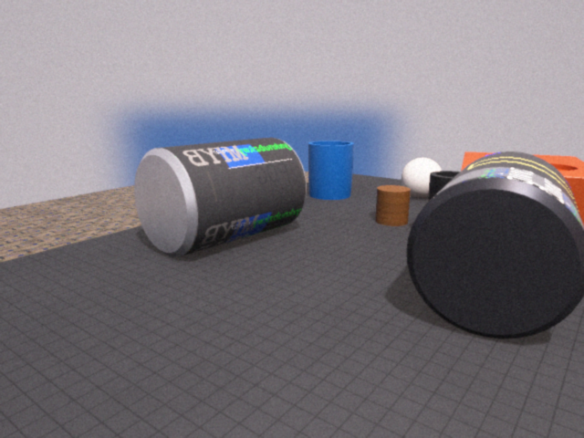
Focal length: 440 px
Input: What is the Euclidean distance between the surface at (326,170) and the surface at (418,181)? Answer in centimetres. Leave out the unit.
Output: 9.5
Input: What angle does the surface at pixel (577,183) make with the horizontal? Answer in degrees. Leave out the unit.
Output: 90
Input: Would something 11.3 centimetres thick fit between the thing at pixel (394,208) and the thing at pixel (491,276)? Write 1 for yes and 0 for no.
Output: 0
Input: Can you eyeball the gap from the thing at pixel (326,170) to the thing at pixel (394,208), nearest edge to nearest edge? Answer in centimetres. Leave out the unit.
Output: 7.7
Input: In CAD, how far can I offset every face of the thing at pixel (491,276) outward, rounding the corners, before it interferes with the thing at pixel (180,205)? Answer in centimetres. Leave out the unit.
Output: 10.4
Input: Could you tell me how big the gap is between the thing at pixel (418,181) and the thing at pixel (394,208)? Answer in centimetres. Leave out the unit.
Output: 7.1
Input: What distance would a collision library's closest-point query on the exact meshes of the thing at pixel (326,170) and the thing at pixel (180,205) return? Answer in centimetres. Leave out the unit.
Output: 9.6
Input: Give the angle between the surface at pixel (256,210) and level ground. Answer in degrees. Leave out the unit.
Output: 78
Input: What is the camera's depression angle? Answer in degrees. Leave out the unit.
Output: 16
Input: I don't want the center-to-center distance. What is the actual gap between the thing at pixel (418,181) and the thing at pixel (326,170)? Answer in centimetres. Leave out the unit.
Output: 5.2
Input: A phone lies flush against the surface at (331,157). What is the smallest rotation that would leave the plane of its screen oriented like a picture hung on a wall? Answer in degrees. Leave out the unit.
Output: 0
